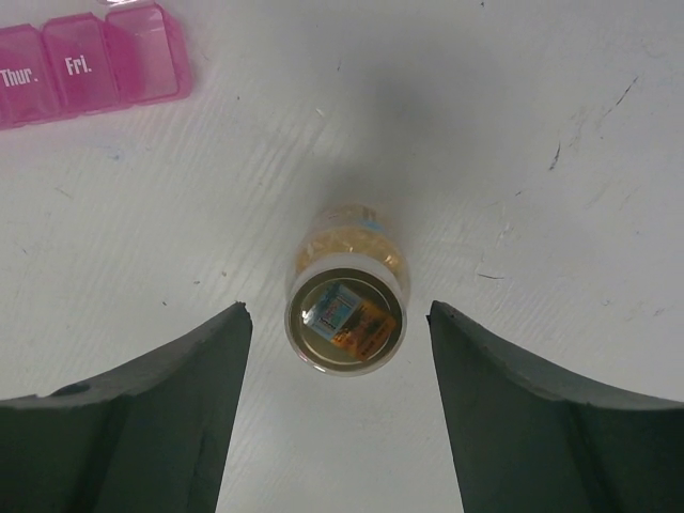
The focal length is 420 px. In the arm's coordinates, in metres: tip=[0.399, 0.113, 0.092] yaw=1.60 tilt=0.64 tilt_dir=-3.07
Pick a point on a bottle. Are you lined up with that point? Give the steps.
Bottle: at (347, 283)
Spot straight below the gripper: (339, 311)
Error right in the picture ≈ 0.003 m
Error up in the picture ≈ 0.015 m
Picture right, in the arm's axes = (cos(yaw), sin(yaw)) = (cos(1.60), sin(1.60)) = (-0.029, 1.000)
Picture up, in the arm's axes = (-sin(yaw), cos(yaw)) = (-1.000, -0.029)
Move = error right × picture right + error up × picture up = 0.003 × (-0.029, 1.000) + 0.015 × (-1.000, -0.029) = (-0.015, 0.003) m
New position = tip + move = (0.399, 0.113) + (-0.015, 0.003) = (0.384, 0.116) m
Distance to move = √((-0.015)² + 0.003²) = 0.015 m
Lined up (within 0.02 m)? 0.015 < 0.02, so yes
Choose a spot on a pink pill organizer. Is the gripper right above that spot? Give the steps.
Pink pill organizer: at (87, 64)
Spot straight below the gripper: (339, 311)
Error right in the picture ≈ -0.113 m
Error up in the picture ≈ 0.094 m
Picture right, in the arm's axes = (cos(yaw), sin(yaw)) = (cos(1.60), sin(1.60)) = (-0.029, 1.000)
Picture up, in the arm's axes = (-sin(yaw), cos(yaw)) = (-1.000, -0.029)
Move = error right × picture right + error up × picture up = -0.113 × (-0.029, 1.000) + 0.094 × (-1.000, -0.029) = (-0.091, -0.116) m
New position = tip + move = (0.399, 0.113) + (-0.091, -0.116) = (0.308, -0.003) m
Distance to move = √((-0.091)² + (-0.116)²) = 0.147 m
Lined up (within 0.02 m)? 0.147 ≥ 0.02, so no
